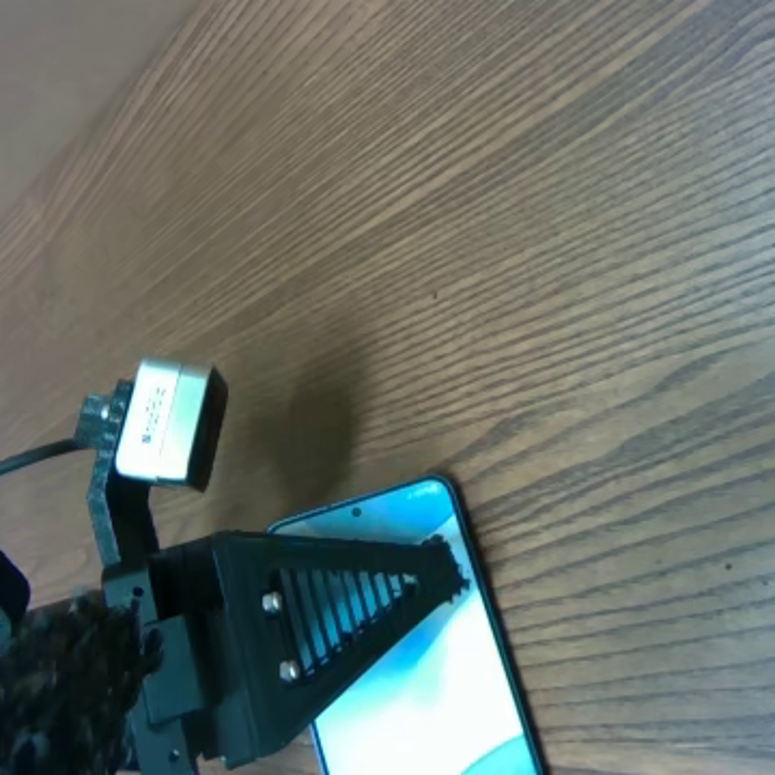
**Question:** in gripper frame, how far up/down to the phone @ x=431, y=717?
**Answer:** down by 0.167 meters

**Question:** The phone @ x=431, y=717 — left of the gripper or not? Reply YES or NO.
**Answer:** YES

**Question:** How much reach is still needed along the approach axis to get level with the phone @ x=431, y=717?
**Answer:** about 0.127 meters

